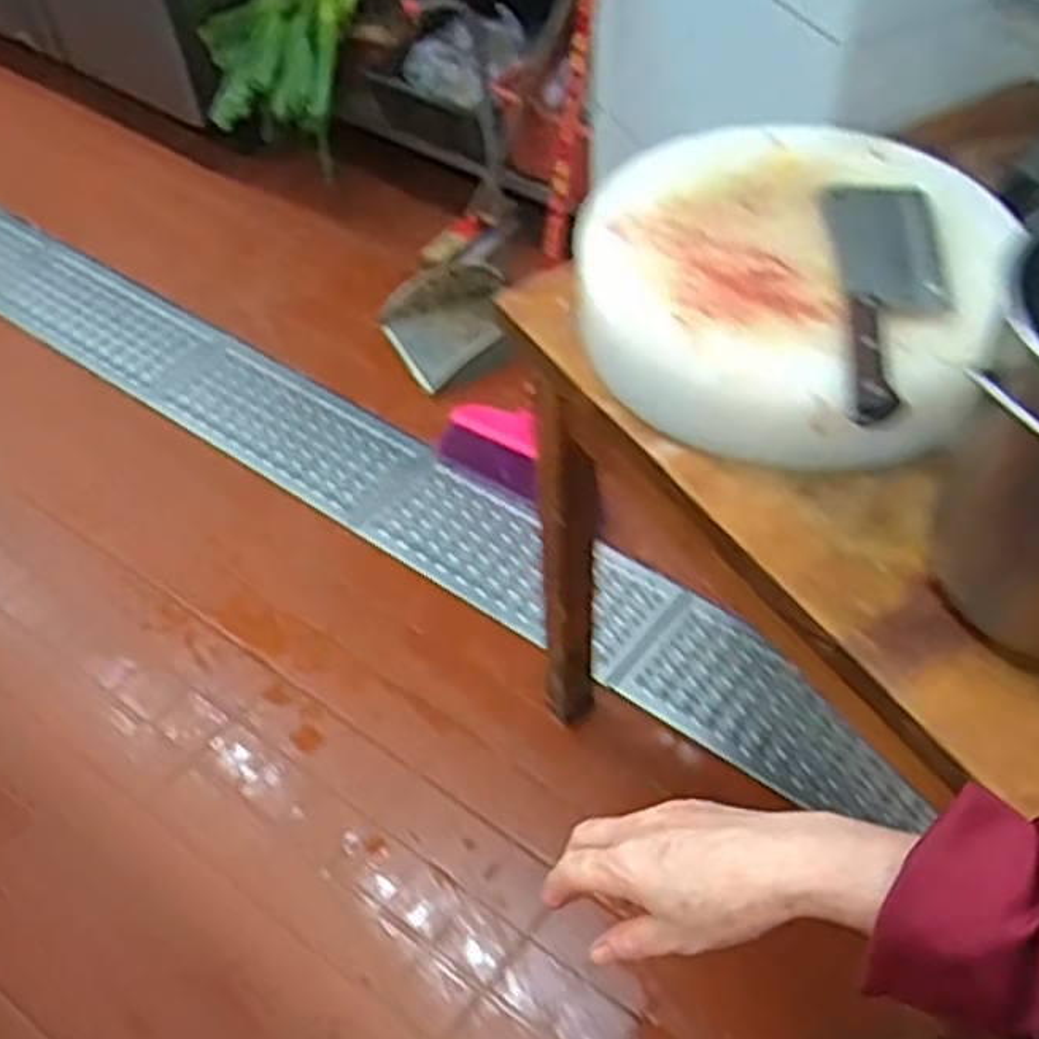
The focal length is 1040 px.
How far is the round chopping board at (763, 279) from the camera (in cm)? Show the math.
Endpoints: (575, 239), (1022, 239)
Physical size ≈ 37.8 cm
Apparent size = 1022 − 575 = 447 px
Distance = focal length × physical size ÷ apparent size = 1040 × 37.8 ÷ 447 = 87.9 cm
